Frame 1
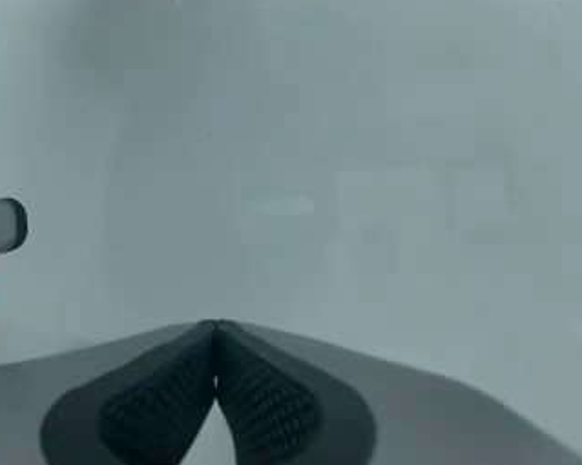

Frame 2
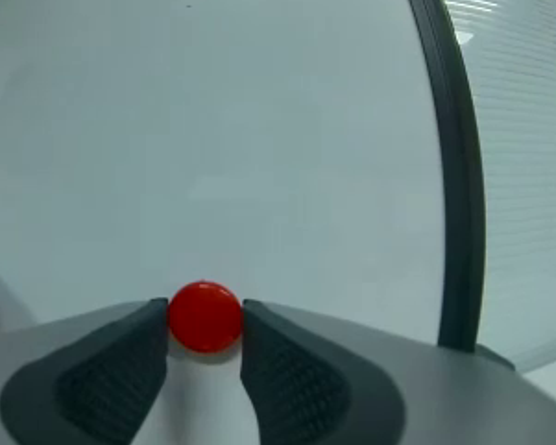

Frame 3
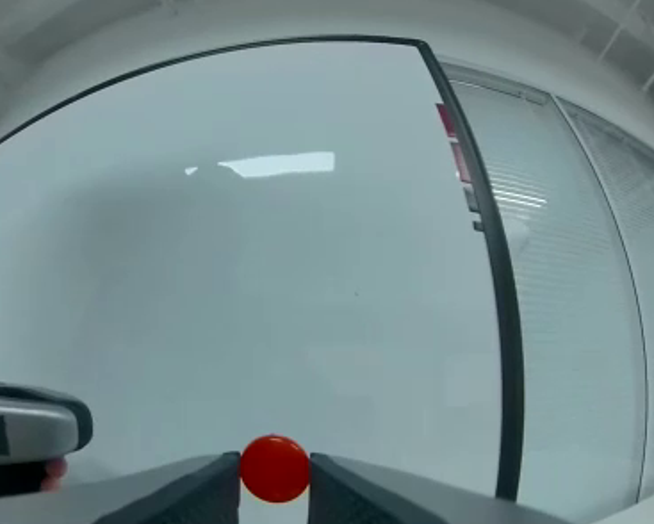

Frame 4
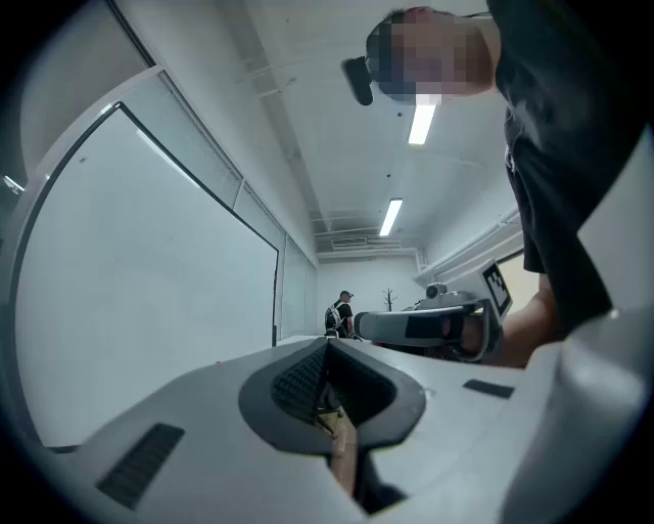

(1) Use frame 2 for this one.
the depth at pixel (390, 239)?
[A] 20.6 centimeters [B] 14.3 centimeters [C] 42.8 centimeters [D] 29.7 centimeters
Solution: [B] 14.3 centimeters
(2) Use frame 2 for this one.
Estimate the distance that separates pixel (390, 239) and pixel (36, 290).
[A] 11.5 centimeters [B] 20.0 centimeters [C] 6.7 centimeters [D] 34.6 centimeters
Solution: [B] 20.0 centimeters
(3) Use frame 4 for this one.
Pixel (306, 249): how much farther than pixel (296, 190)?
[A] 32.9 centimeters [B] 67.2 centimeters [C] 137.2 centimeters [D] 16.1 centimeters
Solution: [B] 67.2 centimeters
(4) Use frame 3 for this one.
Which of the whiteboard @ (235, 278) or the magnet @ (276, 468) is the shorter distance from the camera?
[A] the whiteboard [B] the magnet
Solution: [B] the magnet
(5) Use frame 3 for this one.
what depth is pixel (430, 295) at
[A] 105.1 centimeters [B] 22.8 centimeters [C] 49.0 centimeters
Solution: [B] 22.8 centimeters
